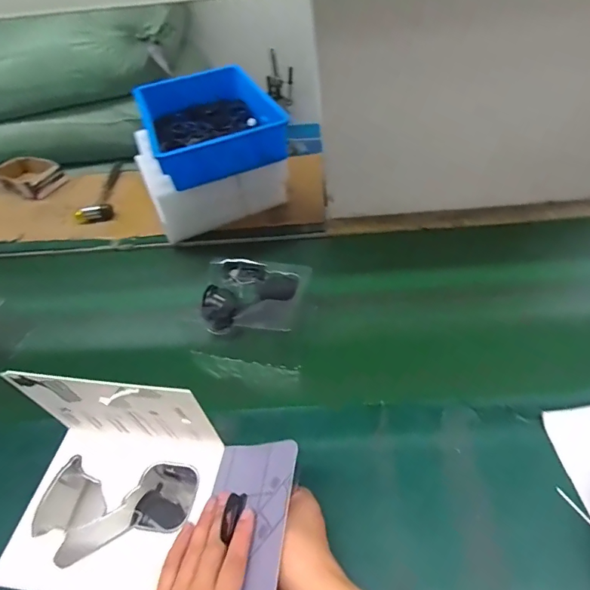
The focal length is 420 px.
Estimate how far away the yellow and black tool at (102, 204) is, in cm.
110.3
